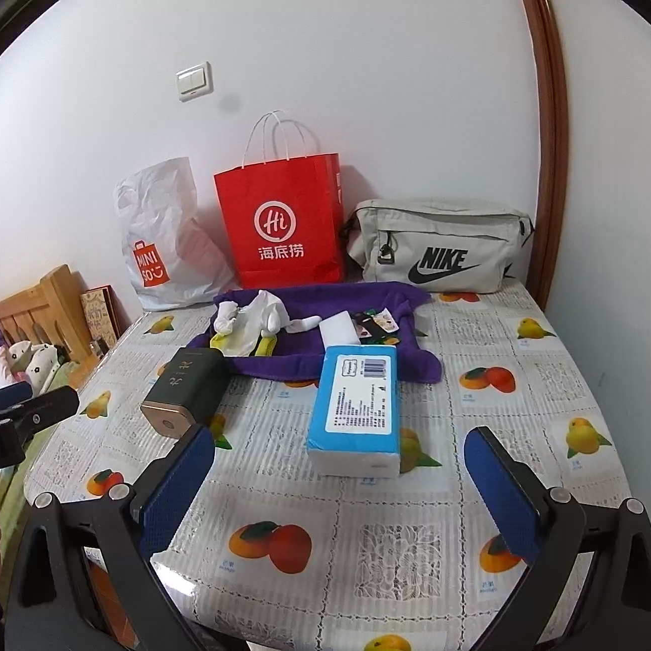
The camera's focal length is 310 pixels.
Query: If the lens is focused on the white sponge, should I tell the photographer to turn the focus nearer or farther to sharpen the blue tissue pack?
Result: nearer
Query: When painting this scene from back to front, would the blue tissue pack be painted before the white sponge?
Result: no
